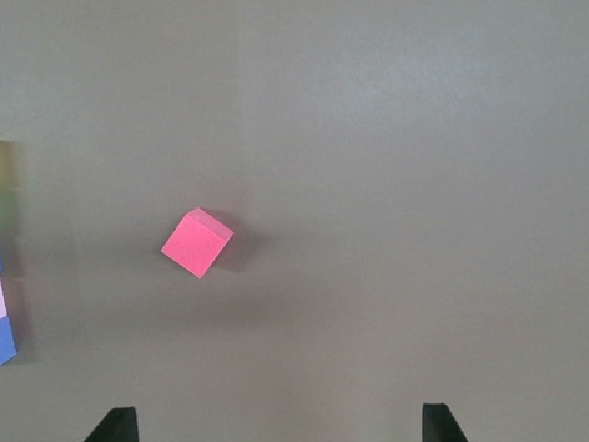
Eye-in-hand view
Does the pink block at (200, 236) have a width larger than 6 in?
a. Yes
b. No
b
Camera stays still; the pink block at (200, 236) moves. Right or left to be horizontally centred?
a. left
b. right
b
